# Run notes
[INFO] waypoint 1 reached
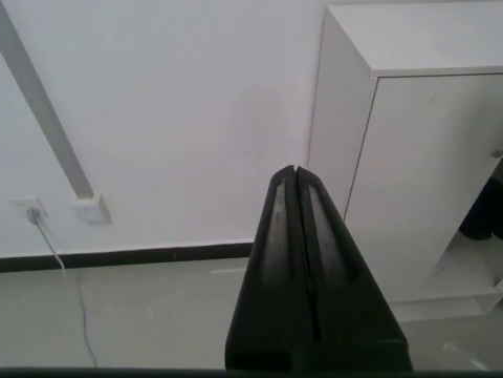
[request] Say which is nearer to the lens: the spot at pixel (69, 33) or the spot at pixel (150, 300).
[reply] The spot at pixel (69, 33)
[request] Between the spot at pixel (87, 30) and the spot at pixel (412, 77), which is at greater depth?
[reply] The spot at pixel (87, 30)
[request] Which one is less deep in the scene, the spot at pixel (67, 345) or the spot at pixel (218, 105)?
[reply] The spot at pixel (218, 105)
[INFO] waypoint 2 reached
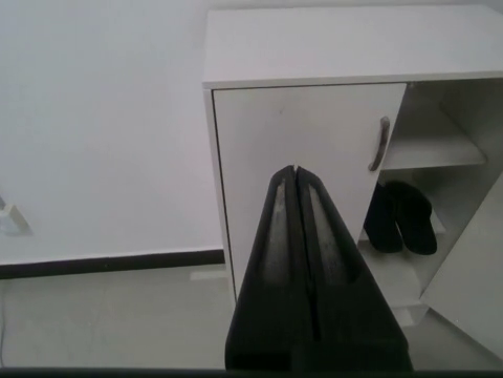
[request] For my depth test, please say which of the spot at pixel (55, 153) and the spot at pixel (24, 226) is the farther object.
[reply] The spot at pixel (24, 226)
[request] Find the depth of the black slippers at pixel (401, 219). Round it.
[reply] Approximately 77 cm
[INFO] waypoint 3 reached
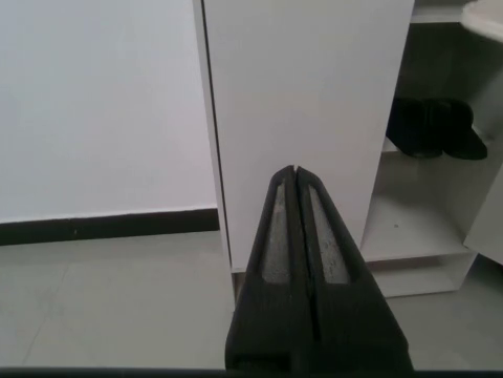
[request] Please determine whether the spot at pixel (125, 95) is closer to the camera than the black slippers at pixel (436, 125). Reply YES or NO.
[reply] NO
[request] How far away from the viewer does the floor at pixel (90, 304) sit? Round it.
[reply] Approximately 77 cm
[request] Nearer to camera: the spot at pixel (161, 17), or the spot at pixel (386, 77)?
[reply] The spot at pixel (386, 77)
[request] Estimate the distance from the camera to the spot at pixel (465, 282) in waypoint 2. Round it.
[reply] Approximately 72 cm
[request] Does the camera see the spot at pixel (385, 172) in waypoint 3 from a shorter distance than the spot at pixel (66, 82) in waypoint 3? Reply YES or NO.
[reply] NO
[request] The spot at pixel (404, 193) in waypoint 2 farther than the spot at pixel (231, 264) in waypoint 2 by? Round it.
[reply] Approximately 18 cm
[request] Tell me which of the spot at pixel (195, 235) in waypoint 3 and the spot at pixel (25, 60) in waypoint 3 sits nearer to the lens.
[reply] The spot at pixel (25, 60) in waypoint 3
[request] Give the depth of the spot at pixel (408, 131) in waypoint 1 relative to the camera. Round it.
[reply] Approximately 45 cm
